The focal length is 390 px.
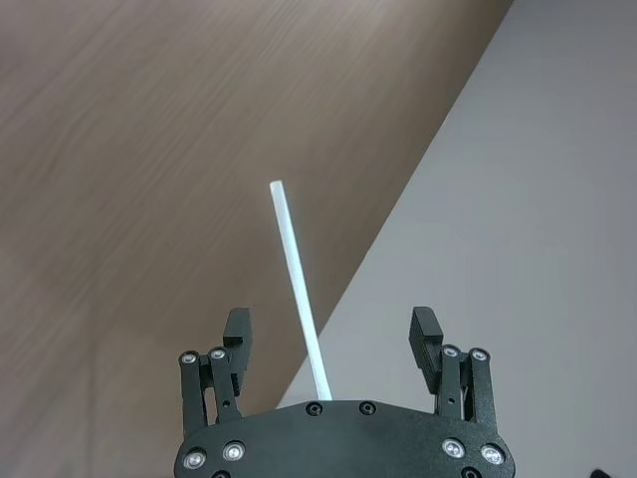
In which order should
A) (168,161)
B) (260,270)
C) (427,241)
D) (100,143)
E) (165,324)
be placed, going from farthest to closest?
1. (427,241)
2. (260,270)
3. (165,324)
4. (168,161)
5. (100,143)

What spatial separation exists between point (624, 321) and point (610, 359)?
0.175 ft

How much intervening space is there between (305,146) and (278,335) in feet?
1.130

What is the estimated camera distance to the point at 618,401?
46.9cm

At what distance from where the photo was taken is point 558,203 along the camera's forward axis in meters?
0.600

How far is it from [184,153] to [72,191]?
125 mm

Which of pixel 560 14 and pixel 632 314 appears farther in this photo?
pixel 560 14

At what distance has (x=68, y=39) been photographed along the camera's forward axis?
318 mm

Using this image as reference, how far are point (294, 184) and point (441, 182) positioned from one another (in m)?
0.310

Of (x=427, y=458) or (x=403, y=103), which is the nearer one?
(x=427, y=458)

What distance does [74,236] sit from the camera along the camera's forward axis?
1.230 ft

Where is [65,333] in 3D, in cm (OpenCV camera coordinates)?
(-26.0, 9.5, 39.9)

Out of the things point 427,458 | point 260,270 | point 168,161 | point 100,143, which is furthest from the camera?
point 260,270

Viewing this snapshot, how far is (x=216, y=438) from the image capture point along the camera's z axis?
11.2cm

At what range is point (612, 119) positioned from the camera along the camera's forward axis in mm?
601

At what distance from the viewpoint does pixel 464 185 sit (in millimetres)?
719

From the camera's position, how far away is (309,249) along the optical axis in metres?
0.707

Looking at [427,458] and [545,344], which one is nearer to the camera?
[427,458]

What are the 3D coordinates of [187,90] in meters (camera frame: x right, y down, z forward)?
(-0.140, -0.162, 0.419)

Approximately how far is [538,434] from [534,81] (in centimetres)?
59.4

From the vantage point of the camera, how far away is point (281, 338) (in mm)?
736

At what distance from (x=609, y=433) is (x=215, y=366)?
532 millimetres

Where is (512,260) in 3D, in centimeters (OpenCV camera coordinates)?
(30.5, 3.1, 61.2)
